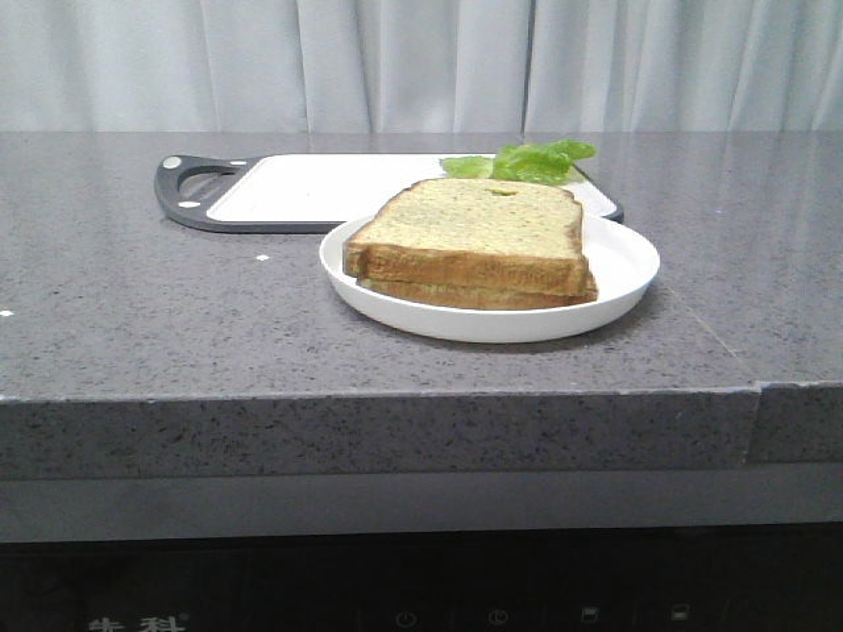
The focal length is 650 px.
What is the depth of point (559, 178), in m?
0.543
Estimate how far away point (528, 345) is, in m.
0.292
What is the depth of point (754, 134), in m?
0.854
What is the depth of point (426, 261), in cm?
30.2
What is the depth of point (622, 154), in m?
0.875
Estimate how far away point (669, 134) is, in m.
0.861
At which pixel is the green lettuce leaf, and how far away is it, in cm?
(545, 159), 54.2 cm
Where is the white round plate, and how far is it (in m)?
(618, 257), 0.383 m
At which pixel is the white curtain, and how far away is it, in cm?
(67, 66), 81.6 cm
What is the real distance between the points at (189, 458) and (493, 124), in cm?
67.8
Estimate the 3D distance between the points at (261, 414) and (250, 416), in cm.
0.5
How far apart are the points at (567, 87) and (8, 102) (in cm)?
71.5
